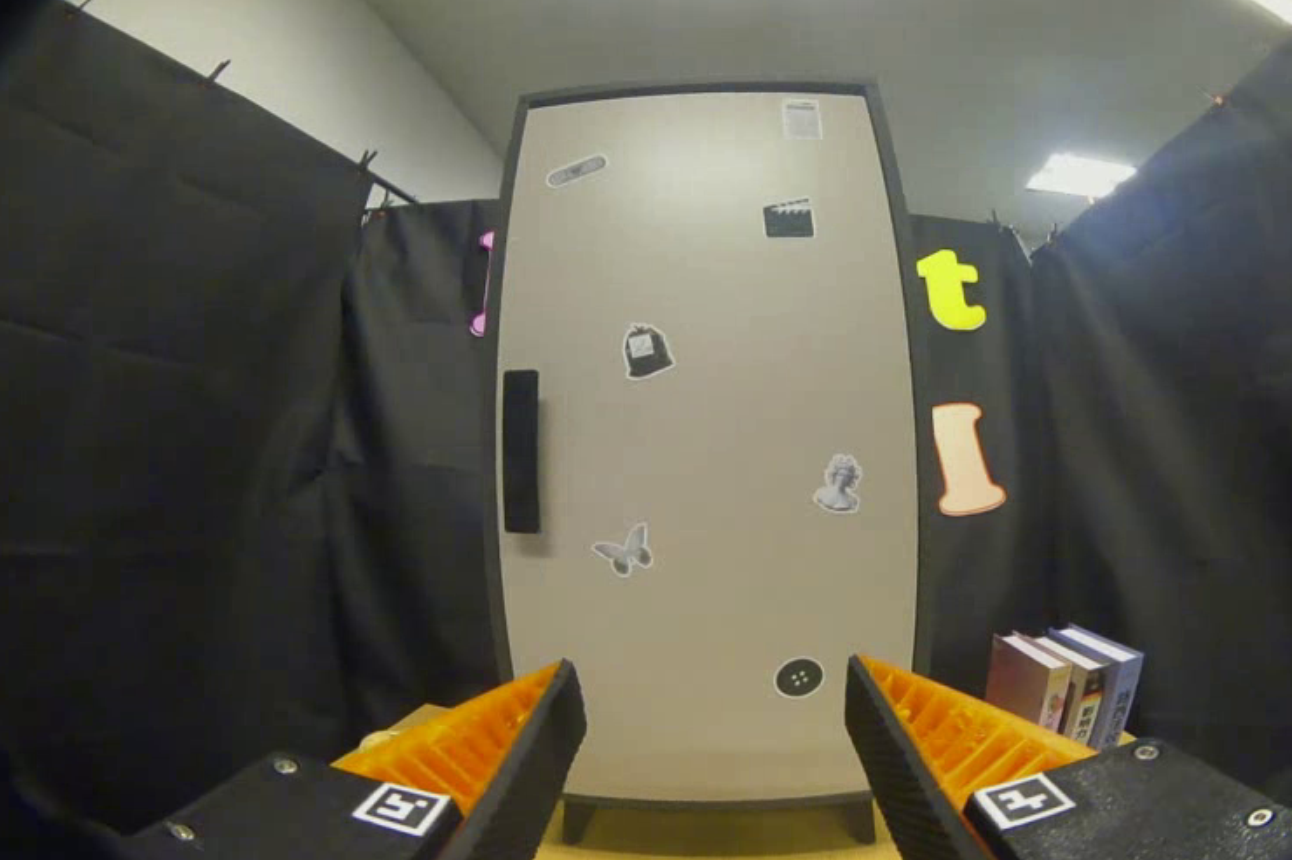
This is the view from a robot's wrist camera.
Is the breadth of the tall cream cabinet smaller than 460 millimetres? Return a boolean.
True

Find the distance between the dark vertical handle at pixel (519, 452) and the tall cream cabinet at pixel (707, 447). Answer in a sentence.
As the crow flies, the dark vertical handle to the tall cream cabinet is 156 millimetres.

